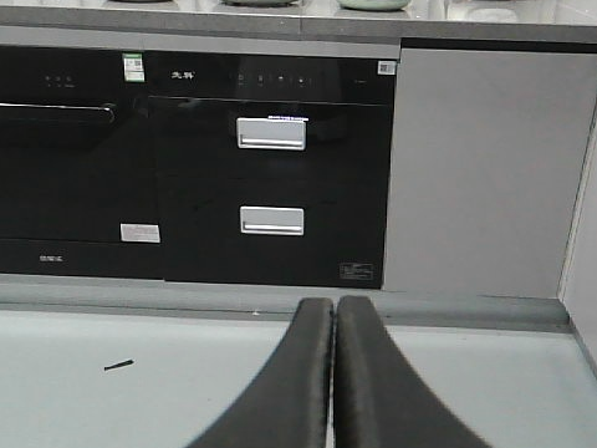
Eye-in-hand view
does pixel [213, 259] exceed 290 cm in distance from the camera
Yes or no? No.
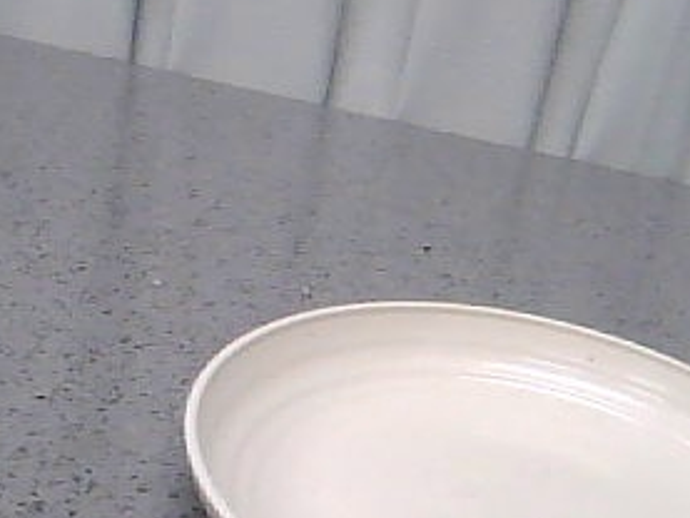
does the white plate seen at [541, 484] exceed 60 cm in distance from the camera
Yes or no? No.
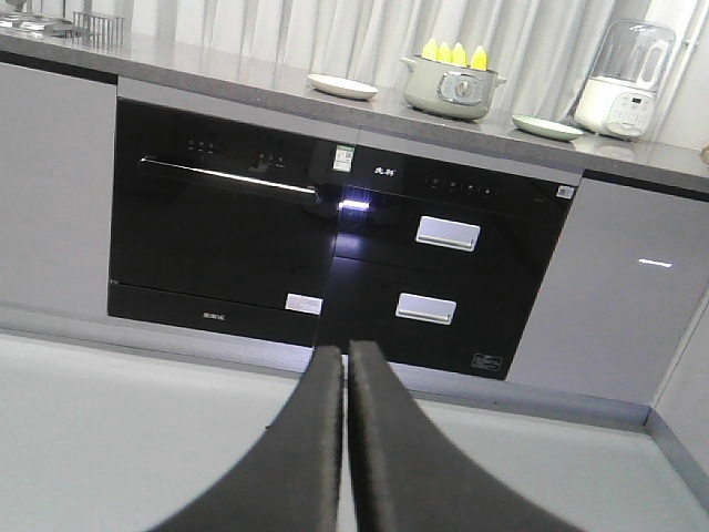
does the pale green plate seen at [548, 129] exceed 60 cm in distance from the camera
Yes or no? Yes.
